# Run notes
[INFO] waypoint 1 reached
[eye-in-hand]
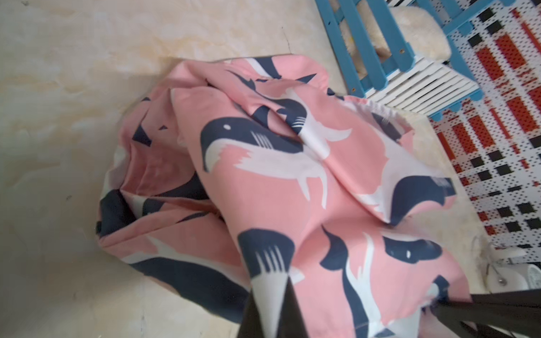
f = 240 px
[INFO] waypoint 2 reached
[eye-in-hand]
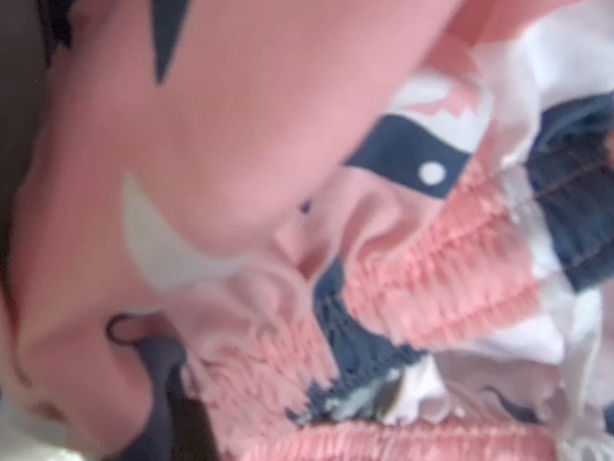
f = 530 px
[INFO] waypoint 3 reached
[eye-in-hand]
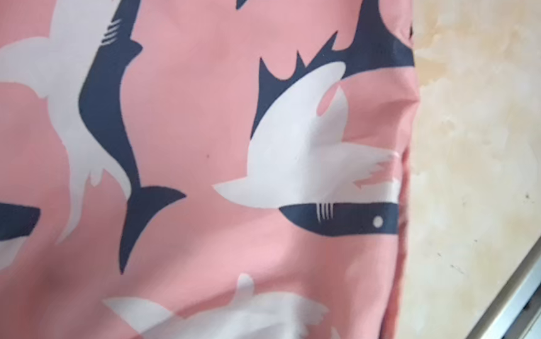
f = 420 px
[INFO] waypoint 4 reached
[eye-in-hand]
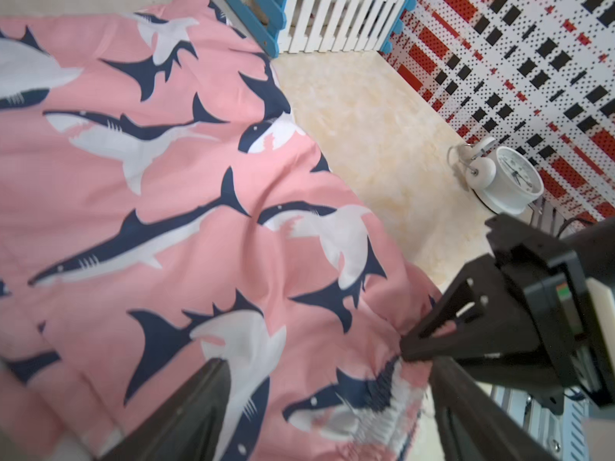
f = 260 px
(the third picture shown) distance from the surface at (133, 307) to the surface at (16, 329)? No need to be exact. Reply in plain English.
From the surface at (133, 307) to the surface at (16, 329) it is 2 inches.
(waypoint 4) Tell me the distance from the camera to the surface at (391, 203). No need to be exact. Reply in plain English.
The surface at (391, 203) appears at a camera distance of 14 inches.
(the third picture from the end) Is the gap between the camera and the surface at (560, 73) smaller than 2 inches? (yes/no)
no
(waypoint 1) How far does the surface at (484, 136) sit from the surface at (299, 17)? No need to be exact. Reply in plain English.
Measured point to point, the surface at (299, 17) and the surface at (484, 136) are 18 inches apart.
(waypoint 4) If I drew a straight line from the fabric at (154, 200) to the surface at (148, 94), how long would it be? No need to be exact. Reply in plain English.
A straight line from the fabric at (154, 200) to the surface at (148, 94) would be 4 inches long.
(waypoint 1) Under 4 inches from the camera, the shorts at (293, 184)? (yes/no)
no
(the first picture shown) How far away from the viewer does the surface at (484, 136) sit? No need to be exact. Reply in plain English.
The picture puts the surface at (484, 136) at a depth of 20 inches.
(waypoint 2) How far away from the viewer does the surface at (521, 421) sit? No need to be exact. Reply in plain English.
The distance between the lens and the surface at (521, 421) is 6 inches.
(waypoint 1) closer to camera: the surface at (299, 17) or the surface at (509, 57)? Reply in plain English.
Between the surface at (299, 17) and the surface at (509, 57), the one more in the foreground is the surface at (299, 17).
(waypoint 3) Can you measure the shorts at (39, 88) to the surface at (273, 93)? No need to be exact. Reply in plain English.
The distance from the shorts at (39, 88) to the surface at (273, 93) is 4 inches.
